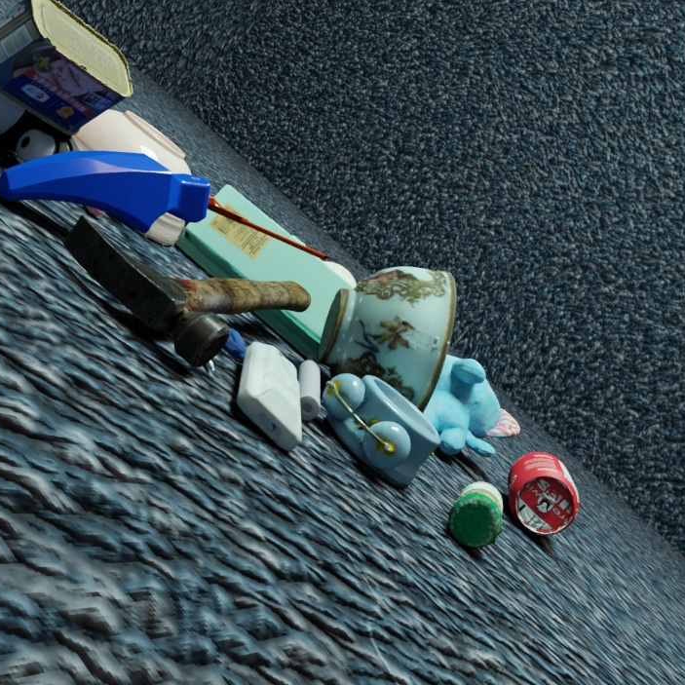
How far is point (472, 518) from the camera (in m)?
0.723
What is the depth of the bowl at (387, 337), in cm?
82.5
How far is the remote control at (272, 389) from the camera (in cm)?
61.6
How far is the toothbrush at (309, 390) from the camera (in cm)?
75.4
